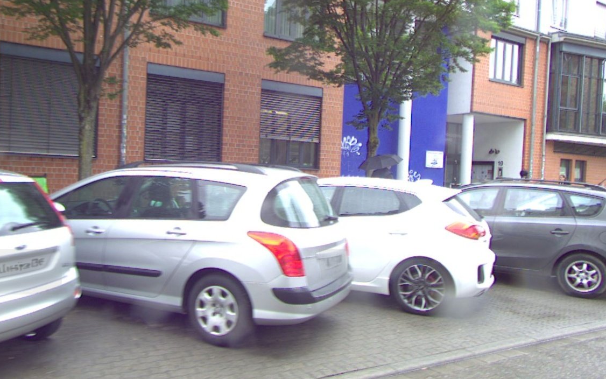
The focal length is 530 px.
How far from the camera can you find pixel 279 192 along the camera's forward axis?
14.8 feet

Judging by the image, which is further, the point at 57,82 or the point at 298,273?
the point at 57,82

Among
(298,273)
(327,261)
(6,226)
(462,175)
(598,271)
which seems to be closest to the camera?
(6,226)

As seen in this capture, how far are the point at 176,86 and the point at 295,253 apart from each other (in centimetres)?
1108

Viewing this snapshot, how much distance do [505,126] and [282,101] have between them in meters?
12.5

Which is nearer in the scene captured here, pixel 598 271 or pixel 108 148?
pixel 598 271

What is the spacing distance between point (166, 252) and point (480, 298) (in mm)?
4377

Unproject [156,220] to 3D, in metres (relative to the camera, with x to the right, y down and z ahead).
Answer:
(-1.35, 0.28, 4.74)

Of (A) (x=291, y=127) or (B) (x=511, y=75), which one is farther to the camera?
(B) (x=511, y=75)

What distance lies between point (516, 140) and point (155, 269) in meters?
22.5

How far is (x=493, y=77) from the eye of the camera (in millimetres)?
23260

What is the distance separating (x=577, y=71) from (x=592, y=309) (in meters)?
20.5

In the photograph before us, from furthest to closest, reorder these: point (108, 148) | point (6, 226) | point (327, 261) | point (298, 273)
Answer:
1. point (108, 148)
2. point (327, 261)
3. point (298, 273)
4. point (6, 226)

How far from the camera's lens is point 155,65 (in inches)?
539

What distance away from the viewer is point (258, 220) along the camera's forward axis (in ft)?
14.9

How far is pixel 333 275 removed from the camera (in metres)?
5.10

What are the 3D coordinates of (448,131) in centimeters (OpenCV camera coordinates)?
(648, -255, 2553)

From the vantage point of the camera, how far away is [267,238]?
4.53m

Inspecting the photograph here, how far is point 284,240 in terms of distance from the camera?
453 cm

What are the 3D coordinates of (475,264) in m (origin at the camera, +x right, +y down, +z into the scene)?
(1.85, 0.78, 6.15)

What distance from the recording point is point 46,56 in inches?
470

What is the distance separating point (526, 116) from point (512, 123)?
0.56 meters

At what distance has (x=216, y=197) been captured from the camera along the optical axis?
15.4 feet
